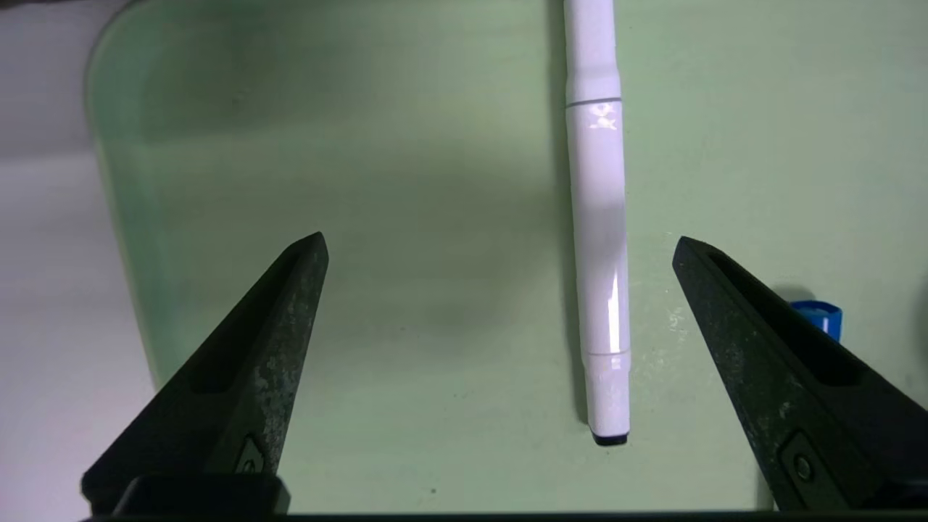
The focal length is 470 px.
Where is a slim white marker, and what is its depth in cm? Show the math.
Pixel: (599, 238)
Edges: (573, 223), (626, 220)
Span in pixels = √((626 - 573)² + (223 - 220)²) = 53 px
Physical span ≈ 1.7 cm
Distance = focal length × physical span / span in pixels = 470 × 1.7 / 53 = 15.1 cm
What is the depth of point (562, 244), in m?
0.164
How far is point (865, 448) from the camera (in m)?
0.064
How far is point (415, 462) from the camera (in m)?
0.181
